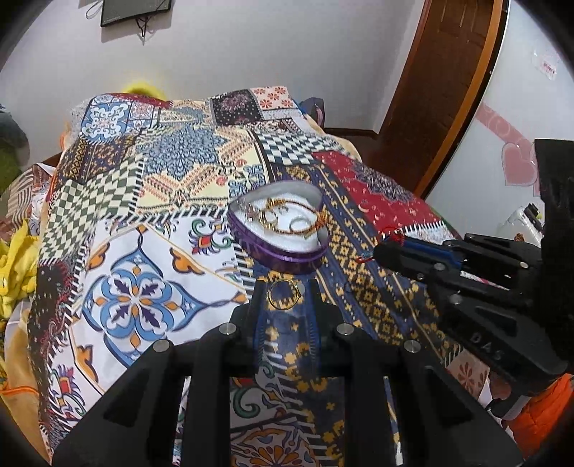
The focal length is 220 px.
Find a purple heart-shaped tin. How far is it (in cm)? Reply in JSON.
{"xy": [287, 257], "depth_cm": 18.2}
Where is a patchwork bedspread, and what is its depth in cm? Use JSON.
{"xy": [144, 252], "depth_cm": 17.0}
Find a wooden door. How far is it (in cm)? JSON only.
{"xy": [448, 90], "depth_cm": 107.5}
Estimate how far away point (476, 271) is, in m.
0.107
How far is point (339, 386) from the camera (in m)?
0.132
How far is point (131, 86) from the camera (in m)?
0.793
